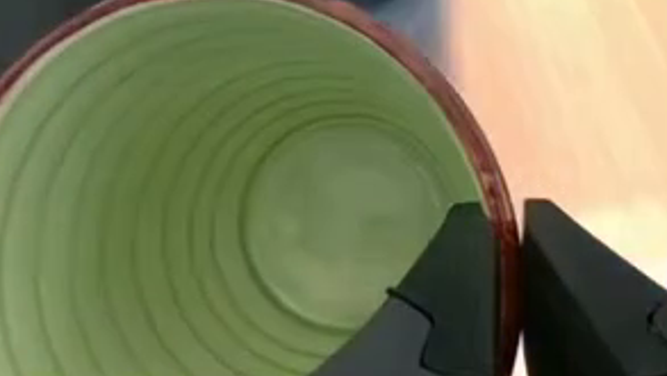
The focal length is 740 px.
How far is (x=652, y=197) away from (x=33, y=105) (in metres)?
0.21

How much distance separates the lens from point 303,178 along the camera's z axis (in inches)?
6.16

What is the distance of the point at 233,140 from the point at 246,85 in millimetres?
14

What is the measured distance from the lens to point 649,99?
273 millimetres

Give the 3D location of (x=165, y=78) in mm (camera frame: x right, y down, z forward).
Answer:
(-29, -20, 133)

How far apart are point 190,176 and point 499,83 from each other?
0.572 feet

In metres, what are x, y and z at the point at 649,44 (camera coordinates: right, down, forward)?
(0.130, -0.058, 0.283)

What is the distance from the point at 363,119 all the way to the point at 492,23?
174 millimetres

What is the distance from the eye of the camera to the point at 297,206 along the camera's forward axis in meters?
0.16

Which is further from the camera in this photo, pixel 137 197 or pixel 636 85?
pixel 636 85

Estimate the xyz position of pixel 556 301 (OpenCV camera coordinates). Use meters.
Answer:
(0.024, 0.012, 0.077)

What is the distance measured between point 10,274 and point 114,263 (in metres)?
0.02

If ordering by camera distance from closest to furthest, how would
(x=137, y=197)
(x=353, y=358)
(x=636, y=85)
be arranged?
(x=353, y=358) < (x=137, y=197) < (x=636, y=85)

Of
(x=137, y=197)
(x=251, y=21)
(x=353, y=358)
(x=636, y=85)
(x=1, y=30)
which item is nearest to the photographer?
(x=353, y=358)

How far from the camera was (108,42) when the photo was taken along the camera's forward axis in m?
0.12

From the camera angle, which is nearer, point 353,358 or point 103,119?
point 353,358

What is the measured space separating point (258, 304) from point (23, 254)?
1.81 inches

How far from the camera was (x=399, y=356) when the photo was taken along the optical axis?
0.06m

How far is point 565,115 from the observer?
278 mm

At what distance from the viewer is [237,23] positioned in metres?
0.12

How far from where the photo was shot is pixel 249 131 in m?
0.15

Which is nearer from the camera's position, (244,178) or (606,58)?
(244,178)

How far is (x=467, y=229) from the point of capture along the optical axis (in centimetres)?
9.2
